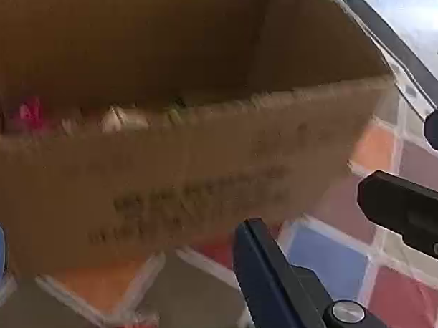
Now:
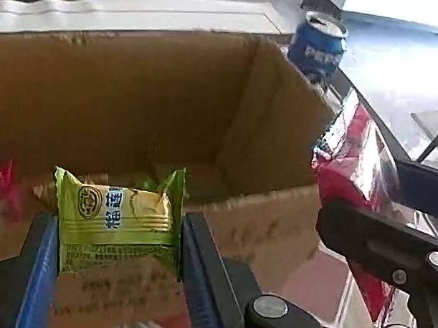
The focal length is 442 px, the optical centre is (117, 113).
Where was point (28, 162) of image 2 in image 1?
[54, 98]
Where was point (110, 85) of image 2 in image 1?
[130, 12]
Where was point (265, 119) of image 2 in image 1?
[288, 37]
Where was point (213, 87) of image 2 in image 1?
[233, 9]
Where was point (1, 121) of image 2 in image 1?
[24, 57]
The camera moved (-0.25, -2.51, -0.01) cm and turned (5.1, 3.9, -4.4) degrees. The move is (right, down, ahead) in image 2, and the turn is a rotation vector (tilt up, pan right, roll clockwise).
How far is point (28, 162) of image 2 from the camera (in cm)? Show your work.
In image 1: (54, 98)
Lens distortion: small
Without the rotation = (54, 98) rotated by (-5.1, -3.9, 4.4) degrees = (23, 131)
Shift in y = 131 − 162 = -31 px
Pixels from centre = 131 − 113 = 18 px
Depth = (focal length × move down − pixels from centre × move ahead) ÷ shift = (442 × (-2.51) − 18 × (-0.01)) ÷ (-31) = (-1109.42 − (-0.18)) ÷ (-31) = -1109.24 ÷ (-31) = 35.8 cm
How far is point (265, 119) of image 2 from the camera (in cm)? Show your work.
In image 1: (288, 37)
Lens distortion: too large to triangulate
Depth ≈ 32.9 cm
